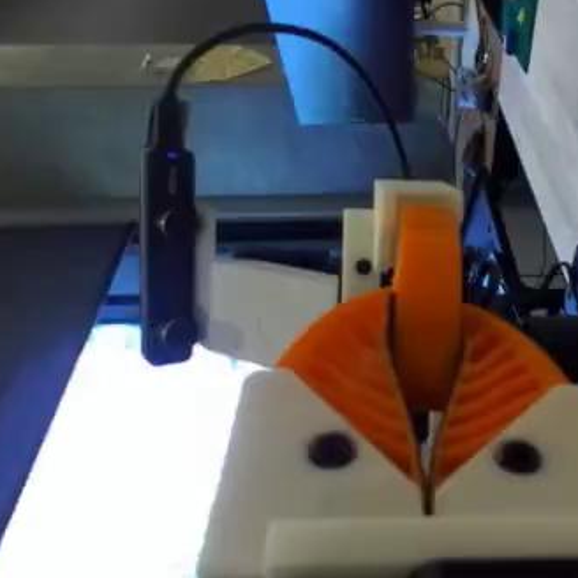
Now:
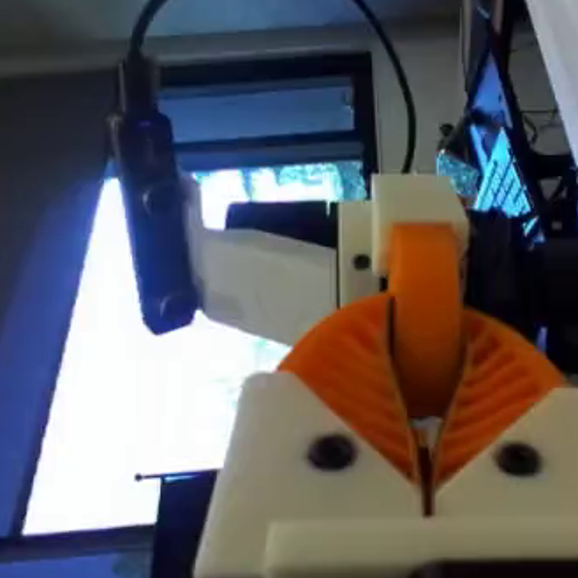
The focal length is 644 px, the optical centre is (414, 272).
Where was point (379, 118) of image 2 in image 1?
hidden
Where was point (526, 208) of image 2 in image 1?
hidden
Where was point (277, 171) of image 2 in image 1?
hidden
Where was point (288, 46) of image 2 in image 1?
[288, 210]
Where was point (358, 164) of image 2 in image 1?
hidden
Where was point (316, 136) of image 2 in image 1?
hidden
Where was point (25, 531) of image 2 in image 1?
out of view
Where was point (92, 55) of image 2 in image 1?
[102, 210]
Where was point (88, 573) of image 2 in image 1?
out of view
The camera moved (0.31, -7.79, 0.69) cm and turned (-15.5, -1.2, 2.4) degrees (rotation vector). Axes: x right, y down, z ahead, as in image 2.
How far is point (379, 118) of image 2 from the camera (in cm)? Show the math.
Same point in image 1: hidden, so can't triangulate
Depth by eye ≈ 322.5 cm
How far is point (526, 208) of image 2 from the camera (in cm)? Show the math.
Same point in image 1: hidden, so can't triangulate
Depth by eye ≈ 77.4 cm
